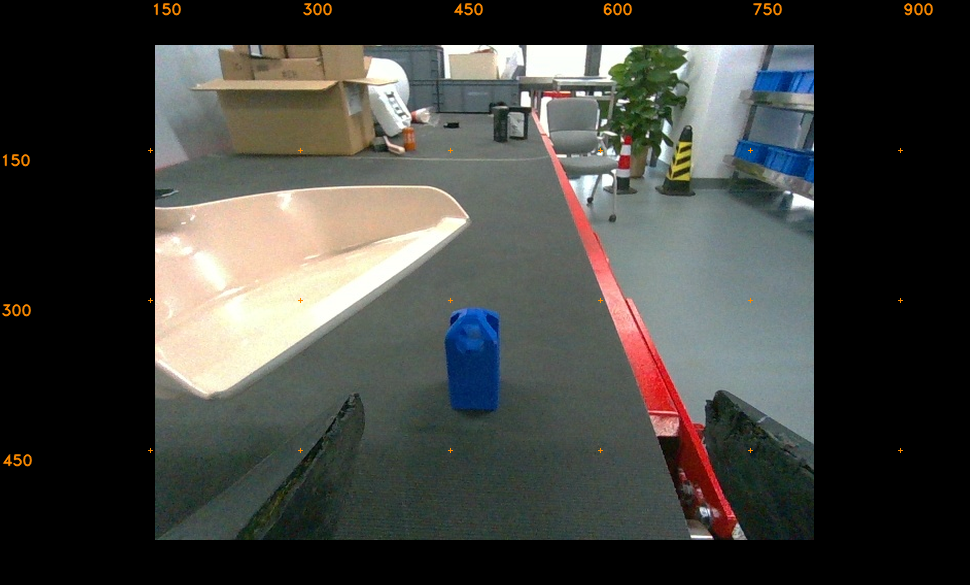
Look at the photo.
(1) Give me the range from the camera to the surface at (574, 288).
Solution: Its depth is about 0.623 metres.
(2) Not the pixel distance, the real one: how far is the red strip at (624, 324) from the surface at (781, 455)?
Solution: That's roughly 0.485 metres.
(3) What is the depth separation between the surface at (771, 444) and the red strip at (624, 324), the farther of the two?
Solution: Around 0.467 metres deeper.
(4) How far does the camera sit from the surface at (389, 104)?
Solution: About 1.941 metres.
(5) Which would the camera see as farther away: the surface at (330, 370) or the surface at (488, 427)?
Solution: The surface at (330, 370) is the more distant one.
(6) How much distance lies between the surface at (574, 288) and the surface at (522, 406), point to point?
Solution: The distance is about 0.269 metres.
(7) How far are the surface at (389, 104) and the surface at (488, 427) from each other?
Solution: Looks like 1.934 metres.
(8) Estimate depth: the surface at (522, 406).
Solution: Maybe 0.403 metres.
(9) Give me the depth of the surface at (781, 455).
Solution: It's about 0.075 metres away.
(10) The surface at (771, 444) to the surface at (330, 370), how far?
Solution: I'd say 0.442 metres.
